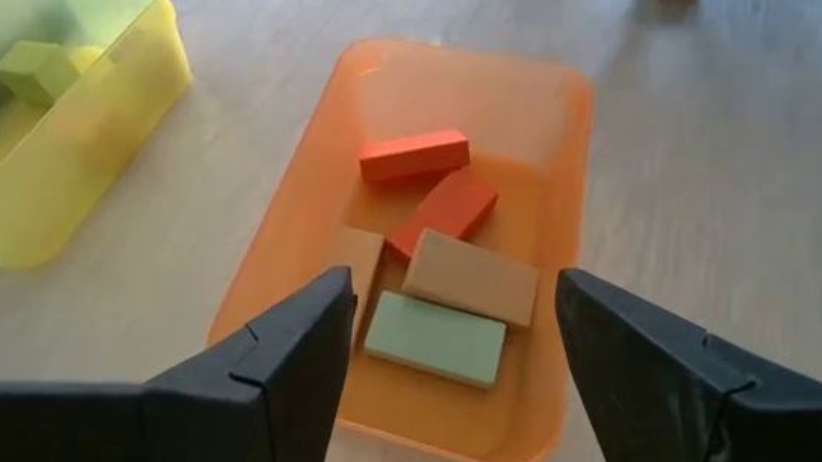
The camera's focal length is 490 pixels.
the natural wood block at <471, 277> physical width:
3 centimetres
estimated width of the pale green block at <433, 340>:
3 centimetres
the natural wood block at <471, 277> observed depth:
23 centimetres
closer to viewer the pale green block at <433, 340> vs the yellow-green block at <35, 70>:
The pale green block
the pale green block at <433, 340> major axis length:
6 centimetres
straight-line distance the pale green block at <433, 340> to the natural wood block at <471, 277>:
3 centimetres
